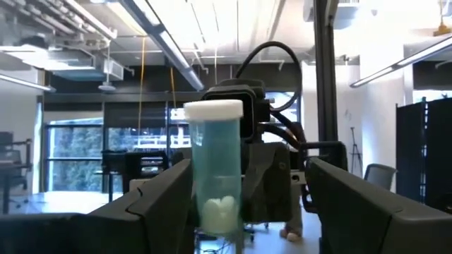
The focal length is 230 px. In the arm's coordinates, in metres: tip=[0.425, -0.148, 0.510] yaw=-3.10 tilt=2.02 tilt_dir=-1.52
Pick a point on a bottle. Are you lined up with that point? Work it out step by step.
Bottle: at (215, 168)
Going straight down, the gripper lands at: (248, 212)
Offset right in the image ≈ -0.015 m
Offset up in the image ≈ -0.010 m, after correcting for the viewing angle (in raw pixels, the point is above the landing spot)
Image right, in the arm's axes = (cos(yaw), sin(yaw)) = (cos(-3.10), sin(-3.10)) = (-0.999, -0.042)
Image up, in the arm's axes = (-sin(yaw), cos(yaw)) = (0.042, -0.999)
Move = offset right * image right + offset up * image up = -0.015 * (-0.999, -0.042) + (-0.010) * (0.042, -0.999) = (0.015, 0.011) m
Goal = tip + move = (0.425, -0.148) + (0.015, 0.011) = (0.440, -0.137) m
Distance to move = sqrt(0.015^2 + 0.011^2) = 0.019 m
Lined up (within 0.02 m)? 0.019 < 0.02, so yes
